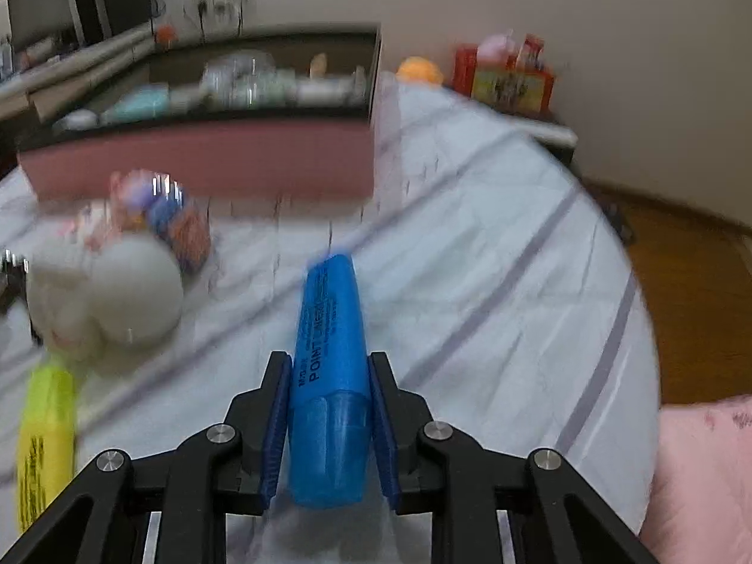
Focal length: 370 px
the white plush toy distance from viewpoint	12.3 centimetres
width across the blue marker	2.2 centimetres
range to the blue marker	10.1 centimetres
